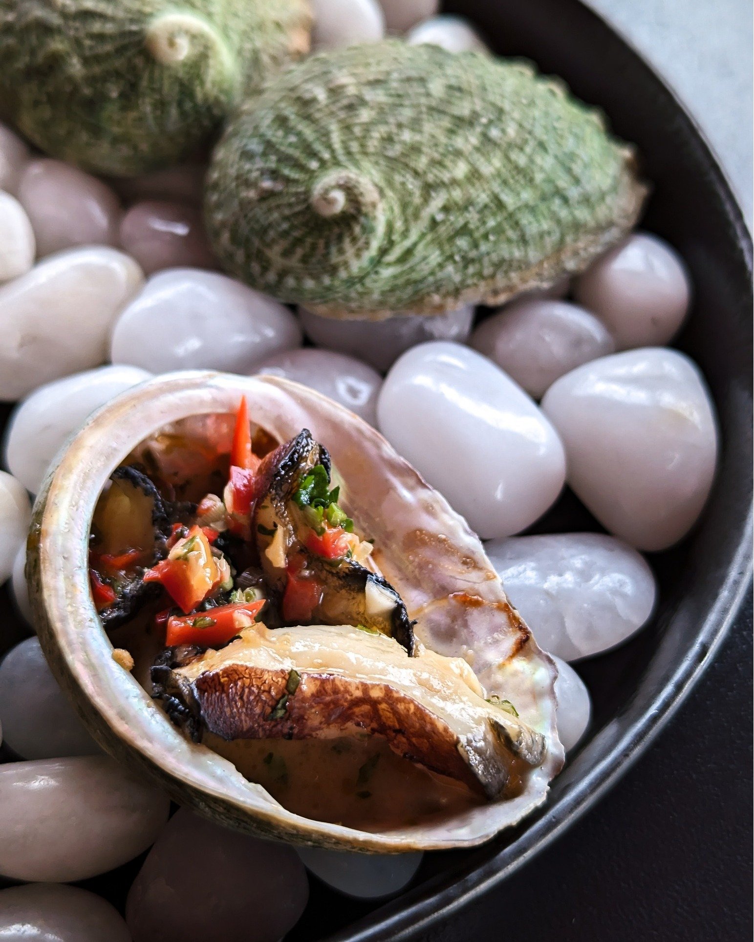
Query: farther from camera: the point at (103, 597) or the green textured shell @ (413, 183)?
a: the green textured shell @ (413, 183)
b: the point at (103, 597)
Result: a
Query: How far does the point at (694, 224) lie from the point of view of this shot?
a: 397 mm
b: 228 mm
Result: b
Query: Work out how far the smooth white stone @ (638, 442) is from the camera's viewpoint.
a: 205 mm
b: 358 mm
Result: a
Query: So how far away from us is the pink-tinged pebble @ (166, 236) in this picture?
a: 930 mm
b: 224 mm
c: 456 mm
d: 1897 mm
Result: b
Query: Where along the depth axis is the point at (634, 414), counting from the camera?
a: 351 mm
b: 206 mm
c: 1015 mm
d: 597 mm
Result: b
